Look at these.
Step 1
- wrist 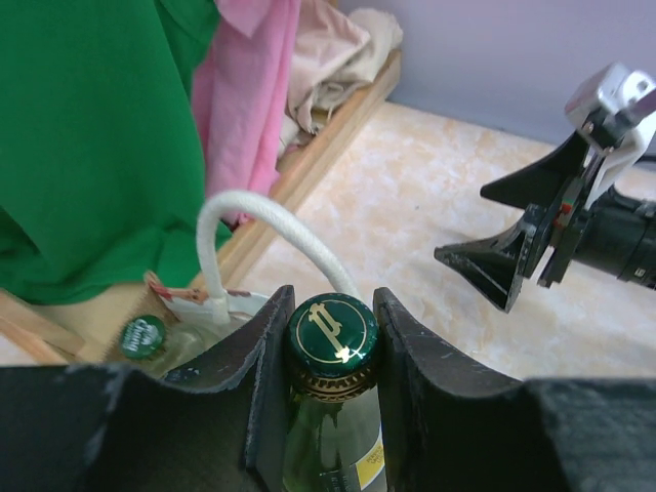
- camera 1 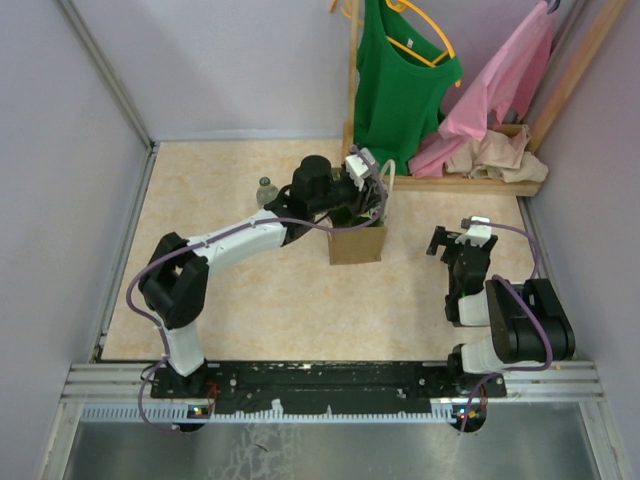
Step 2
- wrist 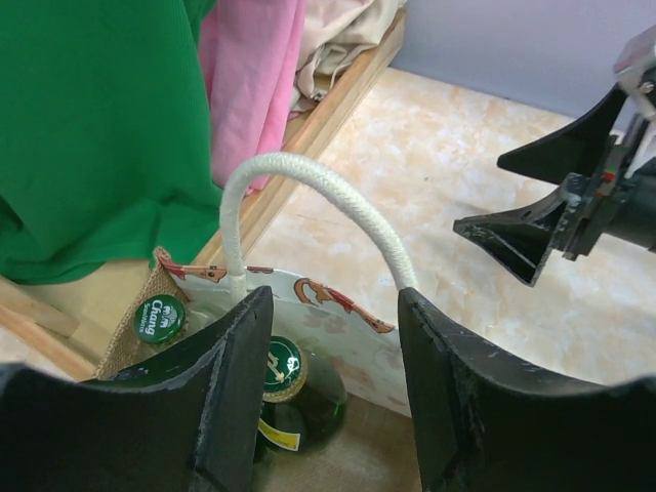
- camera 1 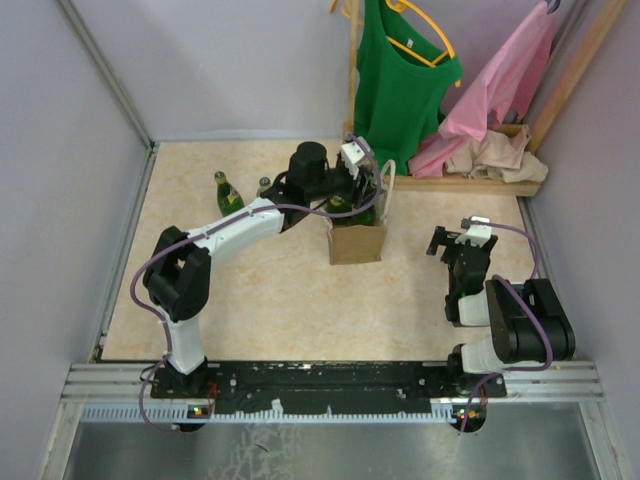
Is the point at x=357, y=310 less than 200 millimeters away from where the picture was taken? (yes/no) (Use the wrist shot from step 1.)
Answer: yes
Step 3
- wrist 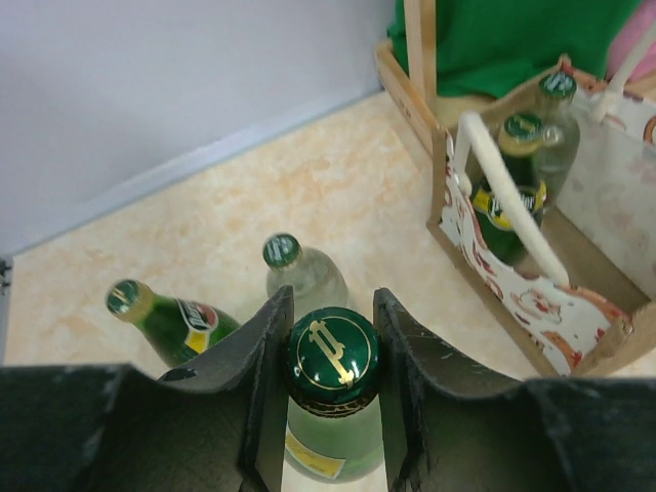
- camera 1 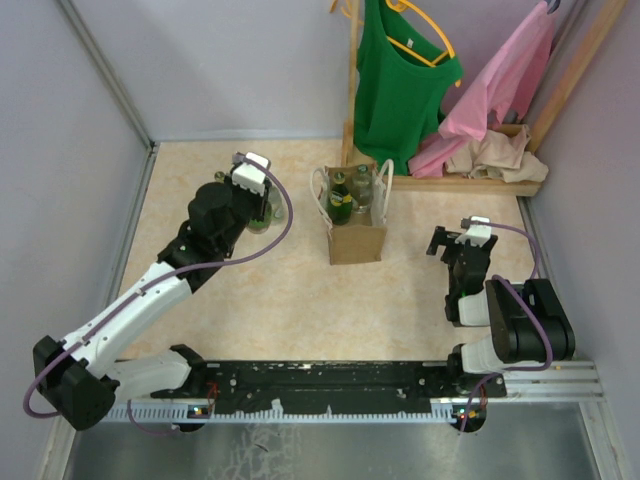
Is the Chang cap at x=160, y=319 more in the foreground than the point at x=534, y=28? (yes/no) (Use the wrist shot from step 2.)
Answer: yes
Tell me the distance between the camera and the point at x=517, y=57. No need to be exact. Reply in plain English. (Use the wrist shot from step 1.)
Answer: Somewhere near 515 millimeters.
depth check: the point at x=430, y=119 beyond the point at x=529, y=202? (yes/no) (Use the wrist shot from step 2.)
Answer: yes
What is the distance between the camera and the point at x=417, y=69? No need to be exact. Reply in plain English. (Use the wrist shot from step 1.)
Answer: That's 589 millimeters.
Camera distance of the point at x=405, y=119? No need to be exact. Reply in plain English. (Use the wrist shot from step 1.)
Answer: It's about 562 millimeters away.
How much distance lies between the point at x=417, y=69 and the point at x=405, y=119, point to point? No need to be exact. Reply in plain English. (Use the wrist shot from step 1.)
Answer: Around 91 millimeters, point to point.
